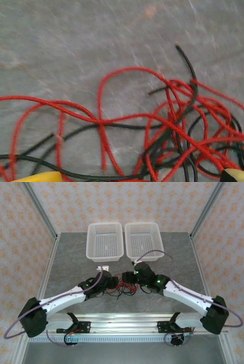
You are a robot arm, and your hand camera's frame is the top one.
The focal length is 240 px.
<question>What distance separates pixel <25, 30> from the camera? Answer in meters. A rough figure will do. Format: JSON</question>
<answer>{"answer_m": 0.23}</answer>
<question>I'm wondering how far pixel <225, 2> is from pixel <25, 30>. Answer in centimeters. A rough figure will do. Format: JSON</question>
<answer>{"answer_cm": 25}</answer>
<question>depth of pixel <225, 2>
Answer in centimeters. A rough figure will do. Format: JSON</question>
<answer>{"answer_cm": 31}</answer>
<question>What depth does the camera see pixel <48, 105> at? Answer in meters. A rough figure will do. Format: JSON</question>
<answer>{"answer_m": 0.21}</answer>
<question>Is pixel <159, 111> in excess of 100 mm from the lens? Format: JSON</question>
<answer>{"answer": true}</answer>
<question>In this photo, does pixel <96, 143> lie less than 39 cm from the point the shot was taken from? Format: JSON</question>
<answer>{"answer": true}</answer>
